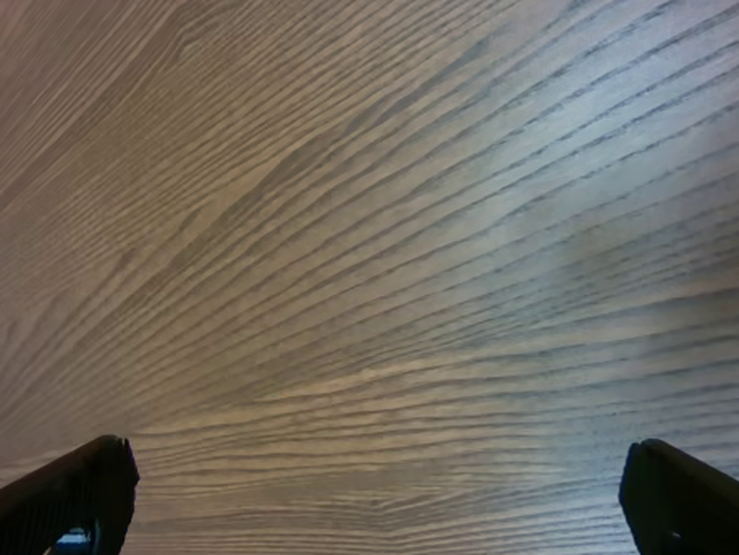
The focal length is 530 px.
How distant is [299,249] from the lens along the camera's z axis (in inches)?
11.12

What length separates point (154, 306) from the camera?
35.3 cm

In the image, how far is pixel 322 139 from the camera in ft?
0.856

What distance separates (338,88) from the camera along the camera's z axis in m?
0.251

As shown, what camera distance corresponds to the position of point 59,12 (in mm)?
339

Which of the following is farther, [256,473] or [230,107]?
[256,473]

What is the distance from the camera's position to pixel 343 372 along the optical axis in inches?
11.26

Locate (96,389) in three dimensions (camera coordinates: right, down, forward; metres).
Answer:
(-0.212, 0.087, 0.411)

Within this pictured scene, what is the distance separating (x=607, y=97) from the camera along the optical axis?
0.641ft

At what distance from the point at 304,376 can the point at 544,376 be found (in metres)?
0.134

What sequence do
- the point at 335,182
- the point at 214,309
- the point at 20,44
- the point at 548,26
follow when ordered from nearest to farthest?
1. the point at 548,26
2. the point at 335,182
3. the point at 214,309
4. the point at 20,44

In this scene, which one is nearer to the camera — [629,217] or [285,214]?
[629,217]

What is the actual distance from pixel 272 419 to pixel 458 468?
11.9 centimetres

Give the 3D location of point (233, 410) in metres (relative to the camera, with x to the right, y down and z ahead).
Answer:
(-0.087, 0.085, 0.337)

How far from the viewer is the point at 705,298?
0.634ft

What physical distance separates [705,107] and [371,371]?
187 mm

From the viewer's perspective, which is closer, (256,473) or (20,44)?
(256,473)

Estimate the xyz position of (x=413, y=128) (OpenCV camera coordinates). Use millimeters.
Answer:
(20, -67, 236)

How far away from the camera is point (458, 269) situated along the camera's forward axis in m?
0.240

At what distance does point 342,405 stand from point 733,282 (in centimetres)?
19.3

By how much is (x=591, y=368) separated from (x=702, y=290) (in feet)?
0.174

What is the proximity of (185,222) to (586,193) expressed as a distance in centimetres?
23.0

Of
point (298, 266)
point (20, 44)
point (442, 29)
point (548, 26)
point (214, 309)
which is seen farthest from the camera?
point (20, 44)
